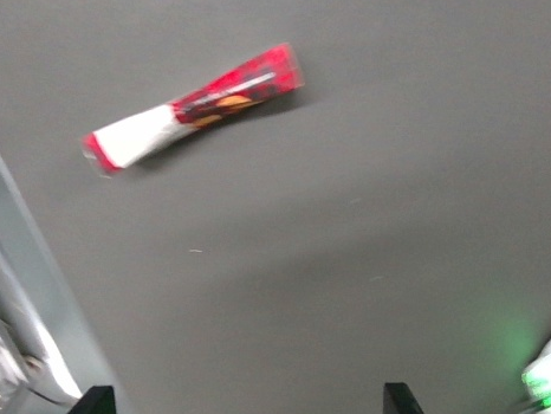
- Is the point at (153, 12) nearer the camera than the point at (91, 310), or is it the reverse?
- the point at (153, 12)
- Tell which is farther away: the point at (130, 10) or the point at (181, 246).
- the point at (181, 246)
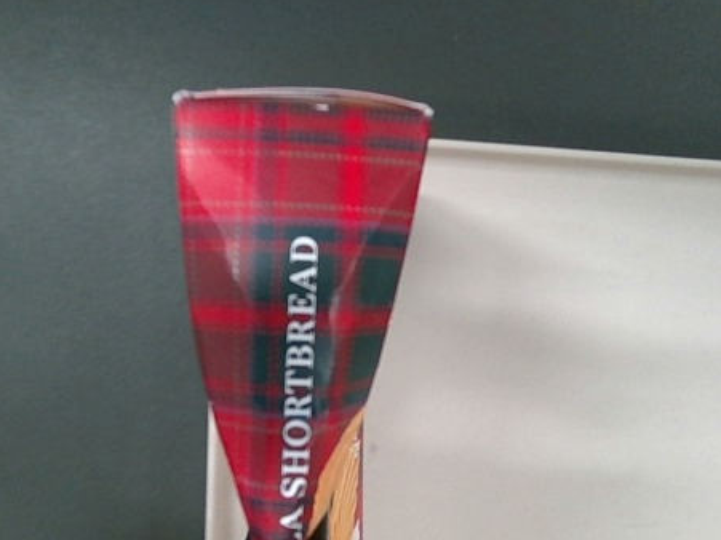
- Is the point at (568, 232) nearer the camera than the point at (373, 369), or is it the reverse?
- the point at (373, 369)
